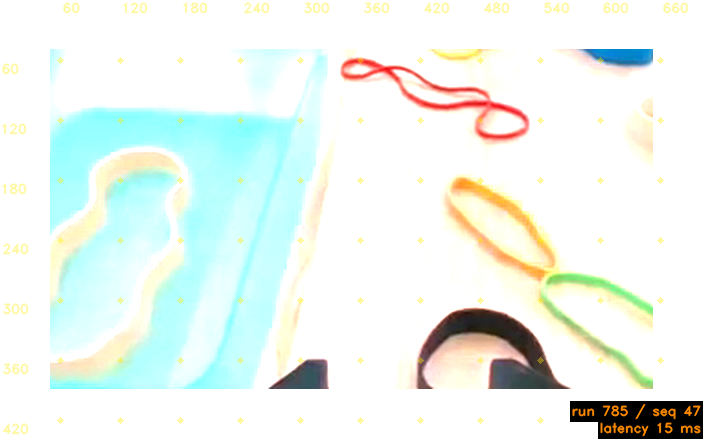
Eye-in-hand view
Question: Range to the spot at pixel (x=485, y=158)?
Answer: 13.7 inches.

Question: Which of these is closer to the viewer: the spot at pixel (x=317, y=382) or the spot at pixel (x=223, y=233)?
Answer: The spot at pixel (x=317, y=382).

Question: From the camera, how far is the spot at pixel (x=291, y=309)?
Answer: 10.6 inches.

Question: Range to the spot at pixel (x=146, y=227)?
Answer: 12.1 inches.

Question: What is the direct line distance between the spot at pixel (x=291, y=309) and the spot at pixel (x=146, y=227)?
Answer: 3.7 inches.

